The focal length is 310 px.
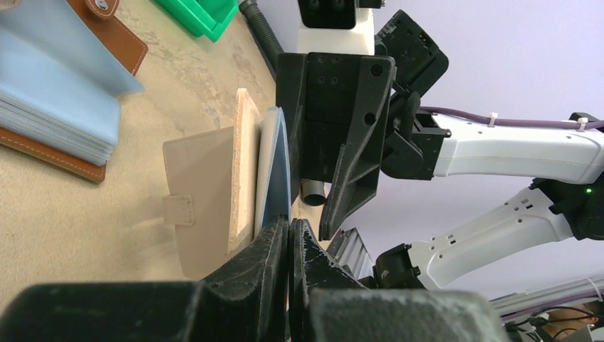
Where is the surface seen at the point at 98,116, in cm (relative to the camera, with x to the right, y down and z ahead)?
(-16.2, -4.4, 23.8)

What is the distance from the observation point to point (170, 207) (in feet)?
0.601

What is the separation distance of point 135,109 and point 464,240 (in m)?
0.438

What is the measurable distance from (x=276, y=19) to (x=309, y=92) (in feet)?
2.235

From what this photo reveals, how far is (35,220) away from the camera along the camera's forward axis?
0.624ft

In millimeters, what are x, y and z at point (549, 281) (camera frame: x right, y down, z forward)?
(552, 247, 689)

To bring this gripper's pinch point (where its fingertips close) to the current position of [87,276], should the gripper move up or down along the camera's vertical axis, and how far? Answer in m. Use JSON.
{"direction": "down", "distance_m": 0.045}

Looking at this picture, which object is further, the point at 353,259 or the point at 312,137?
the point at 353,259

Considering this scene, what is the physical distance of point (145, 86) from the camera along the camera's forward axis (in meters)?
0.336

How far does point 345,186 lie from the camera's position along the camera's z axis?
0.635ft

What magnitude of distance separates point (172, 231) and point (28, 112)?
0.139m

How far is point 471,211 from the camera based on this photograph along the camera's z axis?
713mm

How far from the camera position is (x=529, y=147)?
32.5cm

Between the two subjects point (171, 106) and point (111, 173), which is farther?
point (171, 106)

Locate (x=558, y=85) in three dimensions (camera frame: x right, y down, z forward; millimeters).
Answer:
(524, -179, 629)

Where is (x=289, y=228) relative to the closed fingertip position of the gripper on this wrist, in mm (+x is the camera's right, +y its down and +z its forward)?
(1, -2, -23)

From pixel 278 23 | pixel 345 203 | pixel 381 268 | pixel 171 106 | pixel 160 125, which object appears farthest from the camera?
pixel 278 23

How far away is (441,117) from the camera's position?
0.344m

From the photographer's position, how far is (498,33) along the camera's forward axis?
652mm

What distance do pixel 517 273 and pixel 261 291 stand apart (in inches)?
33.11

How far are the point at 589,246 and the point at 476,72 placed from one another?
44.8cm

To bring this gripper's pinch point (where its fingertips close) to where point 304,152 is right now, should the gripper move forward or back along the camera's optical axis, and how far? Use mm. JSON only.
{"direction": "forward", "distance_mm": 91}

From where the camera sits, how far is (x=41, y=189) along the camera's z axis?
0.659 feet

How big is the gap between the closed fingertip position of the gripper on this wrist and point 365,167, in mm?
92

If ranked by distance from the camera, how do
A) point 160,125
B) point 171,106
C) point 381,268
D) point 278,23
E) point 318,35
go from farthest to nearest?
point 278,23, point 381,268, point 171,106, point 160,125, point 318,35

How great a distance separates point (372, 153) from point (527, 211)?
296mm

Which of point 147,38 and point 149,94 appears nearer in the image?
point 149,94
